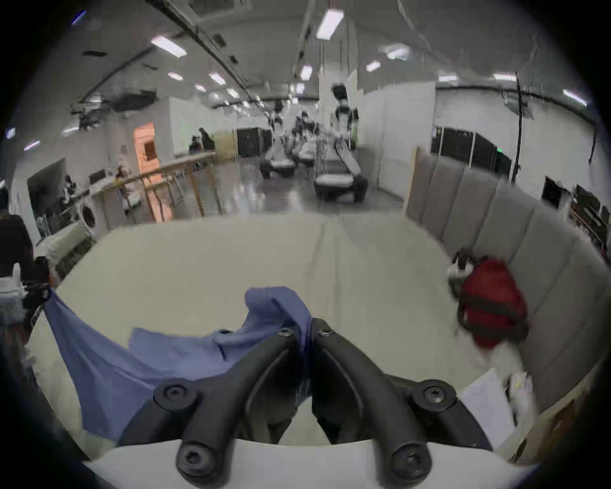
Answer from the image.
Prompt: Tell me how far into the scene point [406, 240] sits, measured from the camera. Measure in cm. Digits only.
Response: 66.6

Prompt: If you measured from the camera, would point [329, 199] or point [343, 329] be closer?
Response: point [343, 329]

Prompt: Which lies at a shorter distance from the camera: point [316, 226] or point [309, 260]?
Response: point [309, 260]

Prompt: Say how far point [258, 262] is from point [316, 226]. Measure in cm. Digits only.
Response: 31.3

